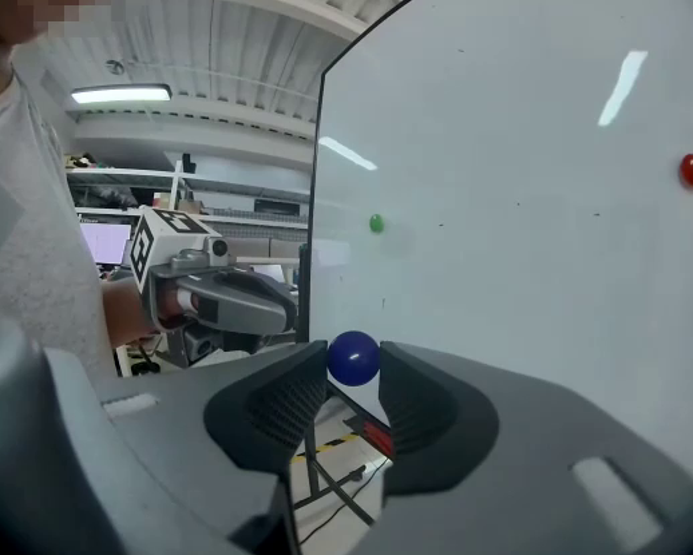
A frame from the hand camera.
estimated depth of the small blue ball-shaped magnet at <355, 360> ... 4.2 inches
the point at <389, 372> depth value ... 3.8 inches
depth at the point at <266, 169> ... 132.2 inches
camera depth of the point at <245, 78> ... 49.7 inches
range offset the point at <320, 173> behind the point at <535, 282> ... 12.4 inches
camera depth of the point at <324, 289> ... 18.8 inches
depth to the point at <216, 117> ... 66.1 inches
